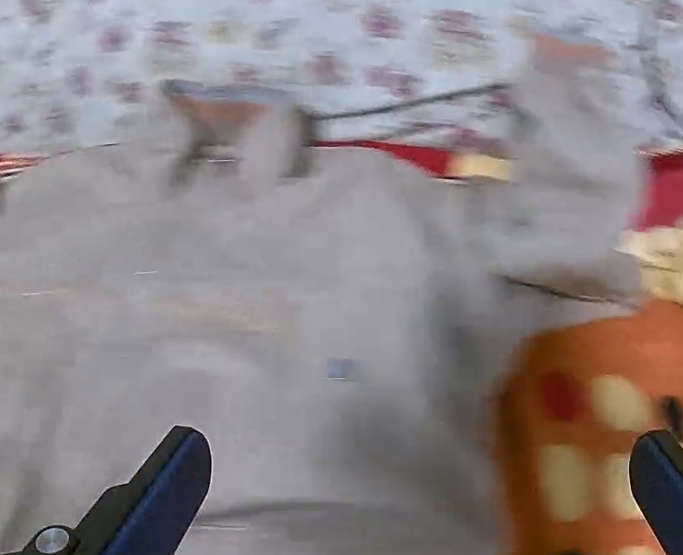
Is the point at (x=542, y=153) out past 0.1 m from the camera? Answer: Yes
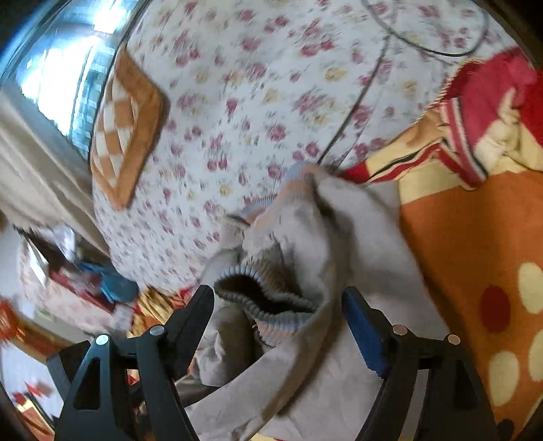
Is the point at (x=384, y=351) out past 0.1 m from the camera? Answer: No
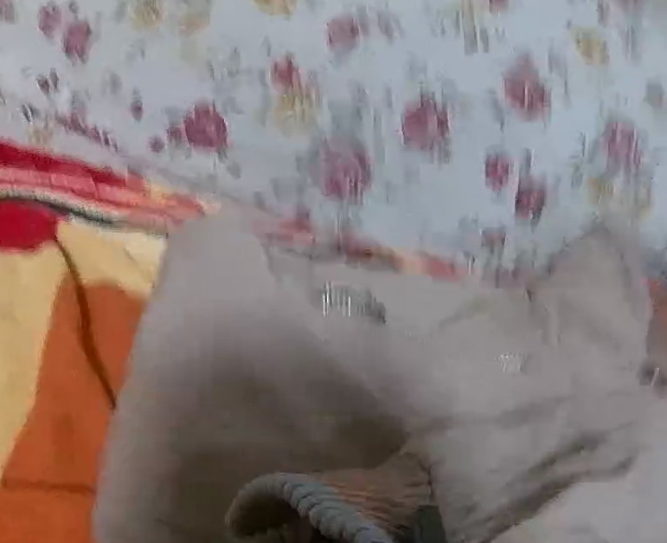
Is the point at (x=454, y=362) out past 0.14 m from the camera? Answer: Yes
